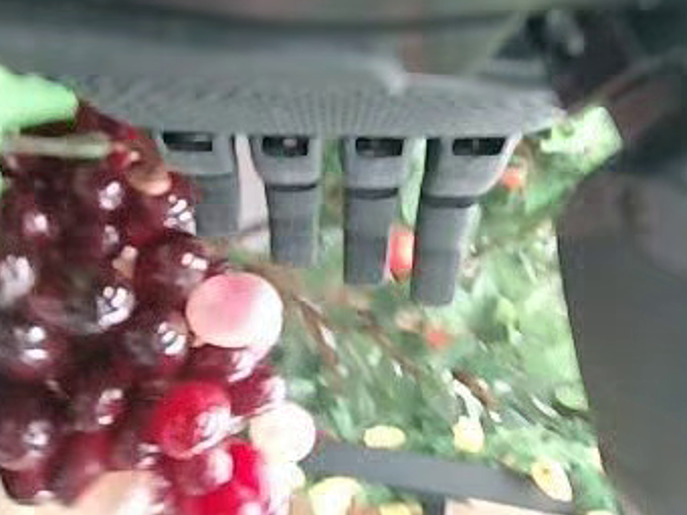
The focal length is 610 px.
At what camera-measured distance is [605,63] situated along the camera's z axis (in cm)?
6.3

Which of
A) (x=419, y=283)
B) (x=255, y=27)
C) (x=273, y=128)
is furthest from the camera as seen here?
(x=419, y=283)

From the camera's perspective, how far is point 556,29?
2.52 inches

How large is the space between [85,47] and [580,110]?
0.052 meters

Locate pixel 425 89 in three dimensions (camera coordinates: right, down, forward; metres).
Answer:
(0.009, -0.019, 0.074)

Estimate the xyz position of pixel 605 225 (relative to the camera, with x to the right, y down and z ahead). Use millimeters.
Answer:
(29, -3, 69)

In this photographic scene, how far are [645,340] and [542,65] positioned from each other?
33 millimetres

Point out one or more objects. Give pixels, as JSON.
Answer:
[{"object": "grapes", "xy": [122, 360]}]

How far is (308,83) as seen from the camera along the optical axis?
2.93 inches

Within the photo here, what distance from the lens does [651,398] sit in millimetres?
73

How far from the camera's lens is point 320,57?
6.7cm

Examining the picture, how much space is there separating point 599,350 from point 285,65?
5.2 cm

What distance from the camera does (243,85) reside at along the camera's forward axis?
7.4 cm

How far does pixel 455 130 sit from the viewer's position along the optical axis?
8.3 cm

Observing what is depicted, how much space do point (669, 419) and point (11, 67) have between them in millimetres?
84

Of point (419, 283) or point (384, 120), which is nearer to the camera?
point (384, 120)

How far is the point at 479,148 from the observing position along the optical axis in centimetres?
11.8
